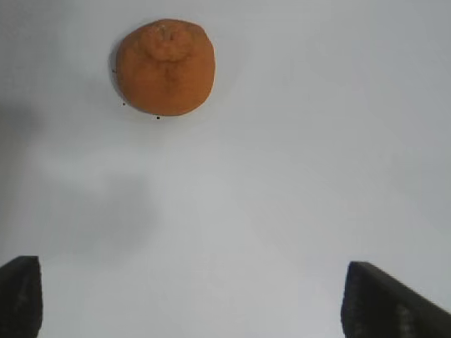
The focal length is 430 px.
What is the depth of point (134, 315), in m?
0.32
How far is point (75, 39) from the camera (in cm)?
32.9
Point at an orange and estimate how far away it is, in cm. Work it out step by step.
Pixel: (165, 67)
Edges: (163, 19), (163, 115)
Apparent span = 115 − 19 = 96 px
Actual span ≈ 6.5 cm
Depth = focal length × actual span / apparent span = 430 × 6.5 / 96 = 29.1 cm
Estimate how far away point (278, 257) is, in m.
0.32
